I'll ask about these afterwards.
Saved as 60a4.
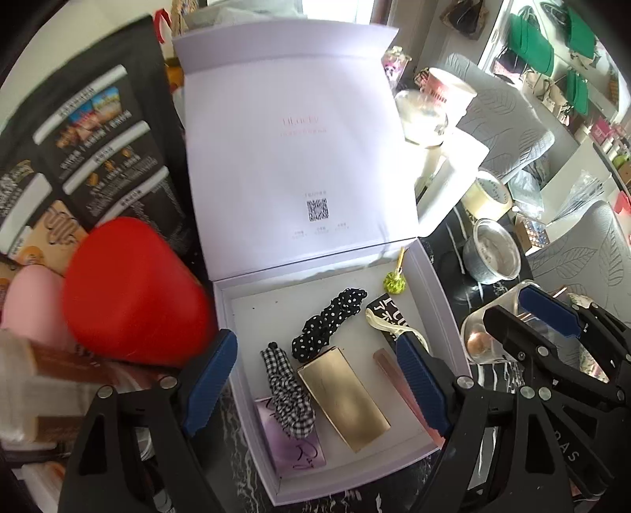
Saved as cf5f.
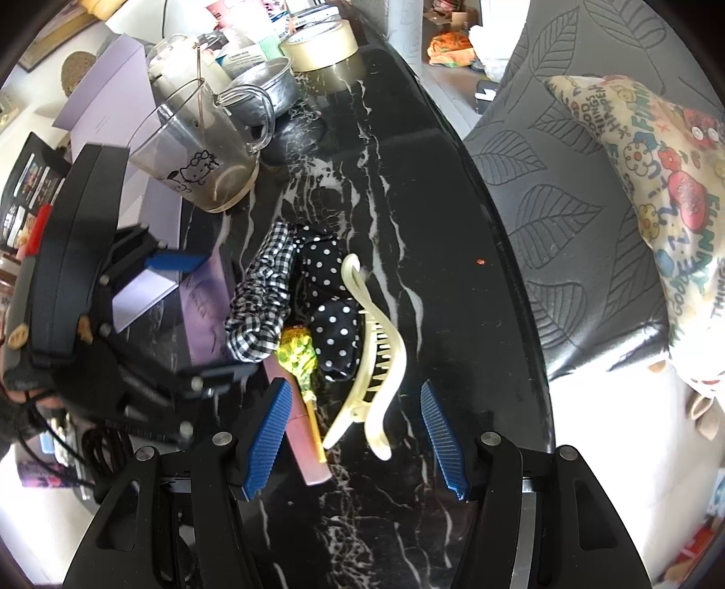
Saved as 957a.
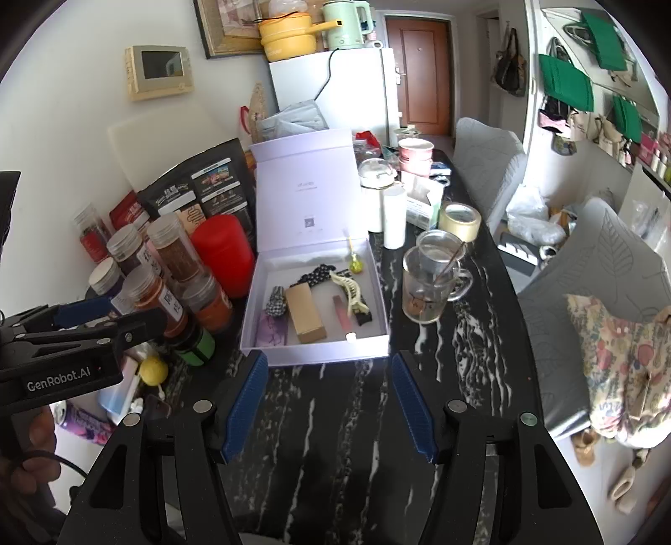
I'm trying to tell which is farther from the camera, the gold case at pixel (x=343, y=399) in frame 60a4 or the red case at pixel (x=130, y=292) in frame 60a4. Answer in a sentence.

The gold case is the farther one.

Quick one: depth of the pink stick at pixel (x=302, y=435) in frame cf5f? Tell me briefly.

Roughly 0.142 m from the viewpoint.

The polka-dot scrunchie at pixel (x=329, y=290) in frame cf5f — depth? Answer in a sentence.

That's 0.149 m.

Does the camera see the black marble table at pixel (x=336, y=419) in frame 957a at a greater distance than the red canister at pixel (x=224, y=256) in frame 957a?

no

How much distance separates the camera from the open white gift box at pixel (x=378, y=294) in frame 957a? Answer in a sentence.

The camera is 0.423 m from the open white gift box at pixel (x=378, y=294) in frame 957a.

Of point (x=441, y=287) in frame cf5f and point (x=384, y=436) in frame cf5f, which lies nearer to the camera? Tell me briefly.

Point (x=384, y=436) in frame cf5f, by the look of it.

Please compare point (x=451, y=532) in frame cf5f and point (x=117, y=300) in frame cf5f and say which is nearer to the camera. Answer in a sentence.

Point (x=451, y=532) in frame cf5f is nearer the lens.

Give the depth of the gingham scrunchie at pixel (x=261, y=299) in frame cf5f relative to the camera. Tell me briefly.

Somewhere near 0.149 m.

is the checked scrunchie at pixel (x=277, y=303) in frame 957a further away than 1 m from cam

no

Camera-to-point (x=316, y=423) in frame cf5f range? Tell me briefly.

Somewhere near 0.144 m.

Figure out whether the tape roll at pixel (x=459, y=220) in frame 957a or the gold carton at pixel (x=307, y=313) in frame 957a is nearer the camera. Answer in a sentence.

The gold carton is in front.

